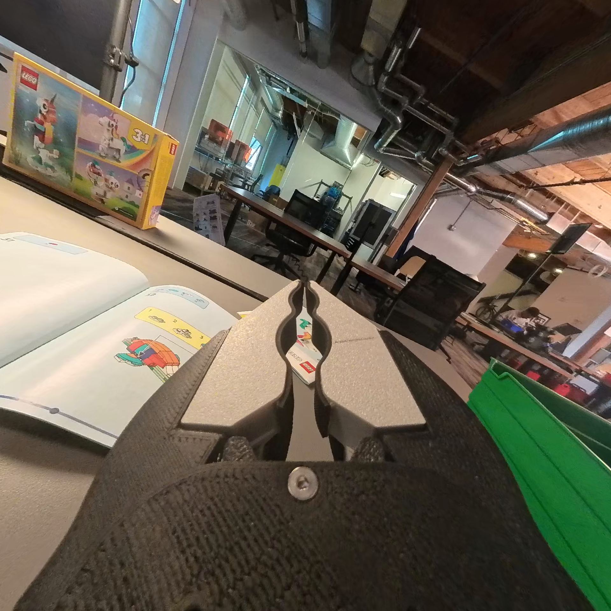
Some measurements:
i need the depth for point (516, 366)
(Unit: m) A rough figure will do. Roughly 4.6 meters.
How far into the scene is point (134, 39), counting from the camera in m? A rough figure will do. Roughly 3.3 meters.
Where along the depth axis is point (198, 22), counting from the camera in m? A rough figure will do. 3.9 meters from the camera.
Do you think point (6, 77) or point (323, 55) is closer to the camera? Going with point (6, 77).
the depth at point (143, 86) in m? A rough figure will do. About 3.8 meters.
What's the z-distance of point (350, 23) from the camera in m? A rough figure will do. It's 3.4 meters away.
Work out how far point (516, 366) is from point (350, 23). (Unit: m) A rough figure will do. approx 5.9 meters
